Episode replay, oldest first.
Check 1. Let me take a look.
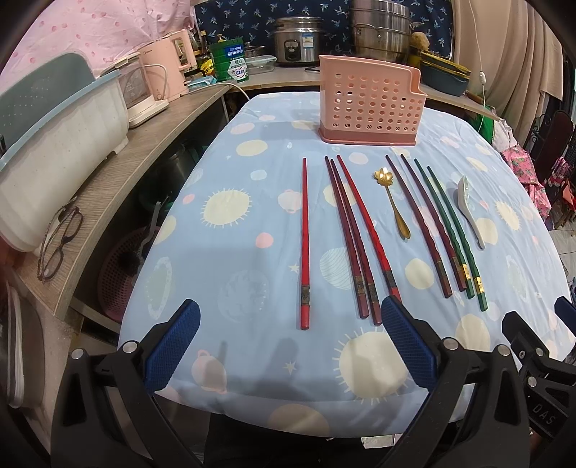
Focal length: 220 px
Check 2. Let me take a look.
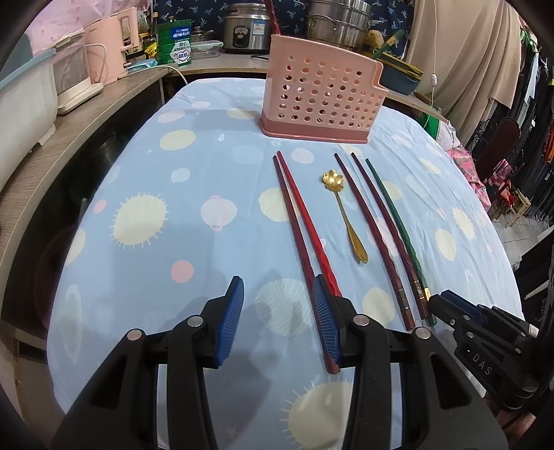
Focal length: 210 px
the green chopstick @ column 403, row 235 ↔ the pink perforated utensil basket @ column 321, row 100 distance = 7.9 inches
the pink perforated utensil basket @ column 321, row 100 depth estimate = 9.8 inches
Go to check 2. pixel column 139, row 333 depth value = 2.5 inches
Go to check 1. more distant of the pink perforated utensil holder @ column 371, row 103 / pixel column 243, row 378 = The pink perforated utensil holder @ column 371, row 103
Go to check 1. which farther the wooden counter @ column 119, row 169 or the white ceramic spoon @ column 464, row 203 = The wooden counter
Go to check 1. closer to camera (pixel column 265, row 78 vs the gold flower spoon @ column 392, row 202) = The gold flower spoon @ column 392, row 202
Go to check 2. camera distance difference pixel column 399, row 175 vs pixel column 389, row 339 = 8.5 inches
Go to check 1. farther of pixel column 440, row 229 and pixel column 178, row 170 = Pixel column 178, row 170
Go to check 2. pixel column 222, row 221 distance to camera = 7.5 inches
